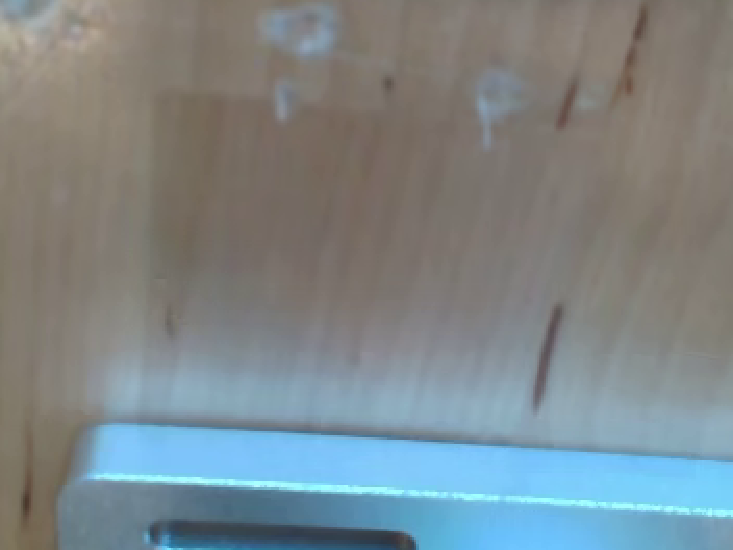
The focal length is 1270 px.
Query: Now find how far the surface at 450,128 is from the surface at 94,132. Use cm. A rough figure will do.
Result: 3
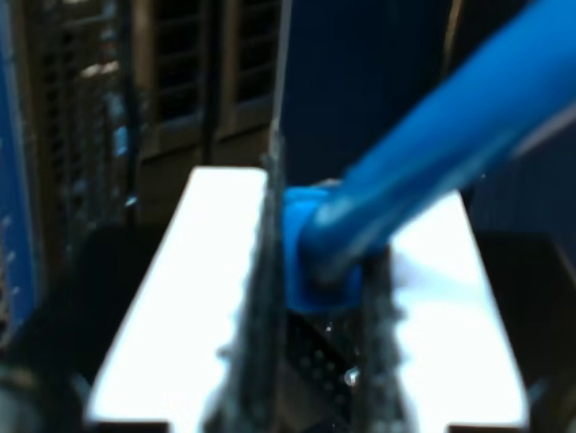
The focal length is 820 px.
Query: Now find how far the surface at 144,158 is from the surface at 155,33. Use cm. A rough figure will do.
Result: 4
